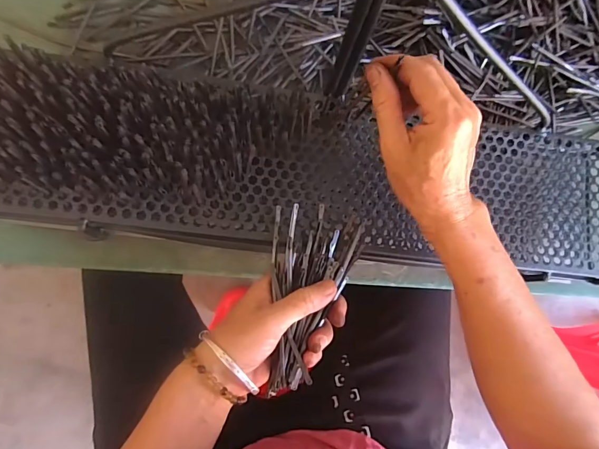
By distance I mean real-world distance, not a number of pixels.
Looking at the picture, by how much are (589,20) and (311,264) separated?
44.0 cm

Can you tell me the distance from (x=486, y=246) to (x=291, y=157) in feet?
0.604

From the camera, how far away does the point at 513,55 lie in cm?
46.1

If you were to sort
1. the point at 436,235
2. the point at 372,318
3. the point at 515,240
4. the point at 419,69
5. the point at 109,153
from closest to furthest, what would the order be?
the point at 419,69 → the point at 436,235 → the point at 109,153 → the point at 515,240 → the point at 372,318

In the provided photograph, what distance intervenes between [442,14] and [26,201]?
450mm

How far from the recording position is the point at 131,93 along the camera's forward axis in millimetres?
327

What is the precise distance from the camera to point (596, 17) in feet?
1.493

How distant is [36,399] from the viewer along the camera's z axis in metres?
0.938

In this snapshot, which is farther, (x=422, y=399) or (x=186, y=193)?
(x=422, y=399)

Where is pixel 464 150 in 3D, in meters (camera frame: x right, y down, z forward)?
(0.112, -0.050, 0.265)

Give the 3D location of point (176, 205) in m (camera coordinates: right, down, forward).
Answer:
(-0.105, -0.016, 0.347)

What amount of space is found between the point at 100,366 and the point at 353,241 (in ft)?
1.259

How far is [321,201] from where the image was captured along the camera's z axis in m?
0.363

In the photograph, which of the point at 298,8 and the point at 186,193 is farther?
the point at 298,8

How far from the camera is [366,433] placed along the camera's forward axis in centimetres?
42.0

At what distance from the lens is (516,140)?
38.9 cm

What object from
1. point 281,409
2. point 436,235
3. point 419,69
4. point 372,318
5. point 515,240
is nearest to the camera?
point 419,69

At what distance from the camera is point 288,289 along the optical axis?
311mm

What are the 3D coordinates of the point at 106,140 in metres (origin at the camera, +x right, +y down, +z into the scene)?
(-0.153, -0.067, 0.325)

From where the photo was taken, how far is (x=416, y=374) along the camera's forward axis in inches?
18.11

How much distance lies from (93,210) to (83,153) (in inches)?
1.95

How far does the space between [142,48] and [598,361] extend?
1.095 m

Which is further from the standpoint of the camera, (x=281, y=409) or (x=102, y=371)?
(x=102, y=371)
